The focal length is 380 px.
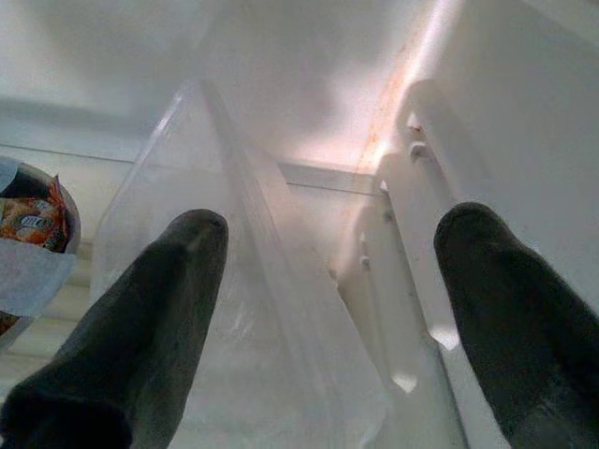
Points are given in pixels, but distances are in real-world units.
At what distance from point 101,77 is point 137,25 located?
0.148 ft

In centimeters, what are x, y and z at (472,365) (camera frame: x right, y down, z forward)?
(3.7, 3.1, 8.0)

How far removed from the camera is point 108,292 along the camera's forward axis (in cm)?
6.6

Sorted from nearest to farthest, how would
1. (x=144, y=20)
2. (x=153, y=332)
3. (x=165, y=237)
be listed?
(x=153, y=332) → (x=165, y=237) → (x=144, y=20)

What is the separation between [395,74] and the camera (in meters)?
0.273

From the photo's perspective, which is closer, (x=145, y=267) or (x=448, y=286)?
(x=145, y=267)

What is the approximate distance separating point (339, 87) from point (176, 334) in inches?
9.61

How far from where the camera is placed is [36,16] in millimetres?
229

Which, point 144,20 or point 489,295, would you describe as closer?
point 489,295

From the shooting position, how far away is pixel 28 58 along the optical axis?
24.5 centimetres

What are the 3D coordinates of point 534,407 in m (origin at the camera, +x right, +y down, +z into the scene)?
(0.039, 0.031, 0.062)

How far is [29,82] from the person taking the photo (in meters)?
0.255

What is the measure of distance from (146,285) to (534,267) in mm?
69

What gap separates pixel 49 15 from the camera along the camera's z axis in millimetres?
228

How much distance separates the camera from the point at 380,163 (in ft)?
1.018

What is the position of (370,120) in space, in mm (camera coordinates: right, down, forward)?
(55, -78, 295)

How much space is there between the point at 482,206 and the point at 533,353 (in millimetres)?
41

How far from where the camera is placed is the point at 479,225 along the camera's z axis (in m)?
0.086

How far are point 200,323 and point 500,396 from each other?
6.1cm

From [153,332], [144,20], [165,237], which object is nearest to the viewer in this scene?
[153,332]

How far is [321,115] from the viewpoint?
286 mm

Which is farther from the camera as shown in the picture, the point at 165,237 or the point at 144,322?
the point at 165,237

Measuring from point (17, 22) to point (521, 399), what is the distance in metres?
0.309
